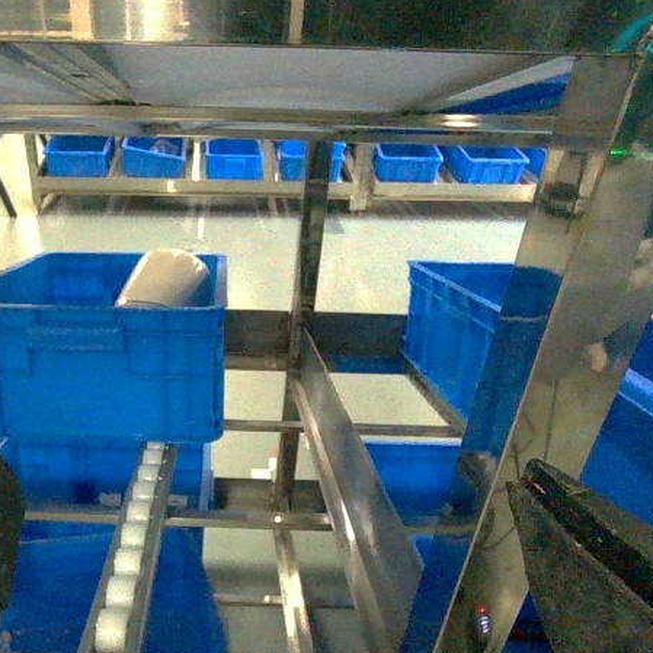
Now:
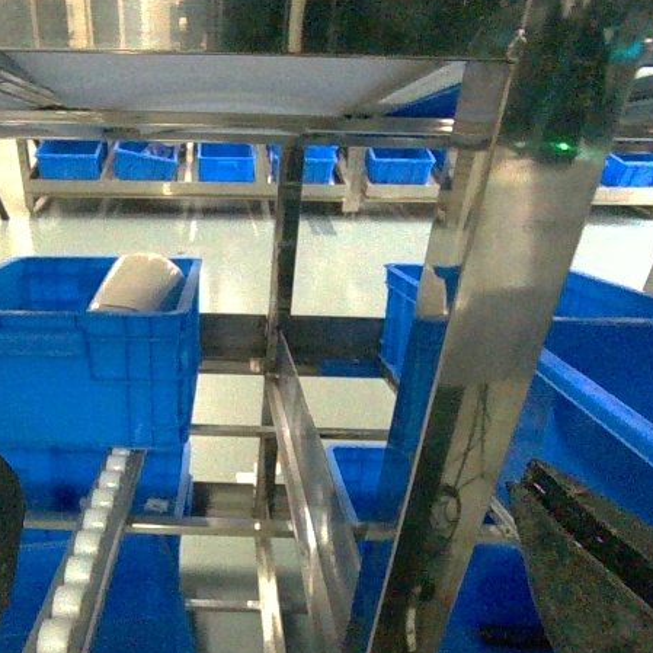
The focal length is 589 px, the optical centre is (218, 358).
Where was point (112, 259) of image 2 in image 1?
[136, 255]
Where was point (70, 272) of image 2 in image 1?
[94, 268]
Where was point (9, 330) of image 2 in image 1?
[49, 325]
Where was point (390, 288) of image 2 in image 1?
[413, 285]
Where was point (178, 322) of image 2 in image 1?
[216, 316]
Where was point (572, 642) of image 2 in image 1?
on the gripper
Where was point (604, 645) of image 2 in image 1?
on the gripper
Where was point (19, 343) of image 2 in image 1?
[59, 338]
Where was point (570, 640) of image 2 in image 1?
on the gripper
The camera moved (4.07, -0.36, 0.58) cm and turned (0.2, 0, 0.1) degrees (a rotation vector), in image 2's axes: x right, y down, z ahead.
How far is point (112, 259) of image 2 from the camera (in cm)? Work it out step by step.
In image 1: (136, 255)
Lens distortion: small
Corrected for the turn = (136, 255) rotated by (-0.2, 0, -0.1) degrees = (136, 257)
Shift in x = 136 − 112 = 24 px
Pixels from centre = 136 − 218 = -82 px
Depth = (focal length × move right − pixels from centre × move ahead) / shift = (589 × 4.07 − (-82) × 0.58) / 24 = (2397.23 − (-47.56)) / 24 = 2444.79 / 24 = 101.9 cm
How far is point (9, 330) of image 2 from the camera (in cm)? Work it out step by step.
In image 1: (49, 325)
Lens distortion: small
Corrected for the turn = (49, 325) rotated by (-0.2, 0, -0.1) degrees = (49, 327)
Shift in x = 49 − 9 = 40 px
Pixels from centre = 49 − 218 = -169 px
Depth = (focal length × move right − pixels from centre × move ahead) / shift = (589 × 4.07 − (-169) × 0.58) / 40 = (2397.23 − (-98.02)) / 40 = 2495.25 / 40 = 62.4 cm
